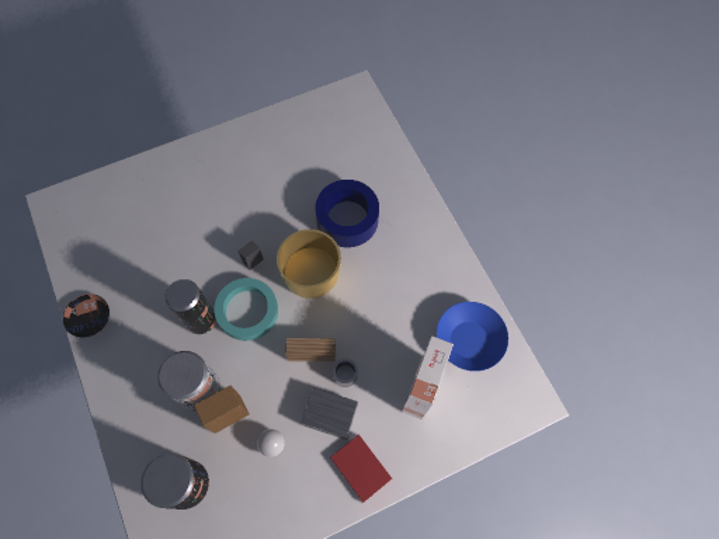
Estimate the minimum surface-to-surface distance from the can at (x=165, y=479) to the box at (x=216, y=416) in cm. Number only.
5.0
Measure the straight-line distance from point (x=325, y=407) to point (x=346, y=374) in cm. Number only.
7.3
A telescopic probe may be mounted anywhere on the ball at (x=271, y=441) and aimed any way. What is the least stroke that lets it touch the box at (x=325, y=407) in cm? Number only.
3.5
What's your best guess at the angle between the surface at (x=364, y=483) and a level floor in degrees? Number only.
0
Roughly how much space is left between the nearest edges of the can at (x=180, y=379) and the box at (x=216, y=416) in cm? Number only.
0.7
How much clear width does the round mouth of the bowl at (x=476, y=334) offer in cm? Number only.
11.9
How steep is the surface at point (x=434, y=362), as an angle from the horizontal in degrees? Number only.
0
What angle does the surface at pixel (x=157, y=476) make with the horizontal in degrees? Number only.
0
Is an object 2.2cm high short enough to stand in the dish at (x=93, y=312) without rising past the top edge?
no
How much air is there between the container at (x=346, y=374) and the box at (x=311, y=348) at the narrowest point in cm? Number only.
0.9
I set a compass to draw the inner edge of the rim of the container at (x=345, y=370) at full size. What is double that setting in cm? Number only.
3.2
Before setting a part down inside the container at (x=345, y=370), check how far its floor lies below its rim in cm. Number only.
2.8
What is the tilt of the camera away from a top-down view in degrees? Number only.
22
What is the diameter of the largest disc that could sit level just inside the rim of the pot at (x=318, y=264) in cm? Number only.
10.0
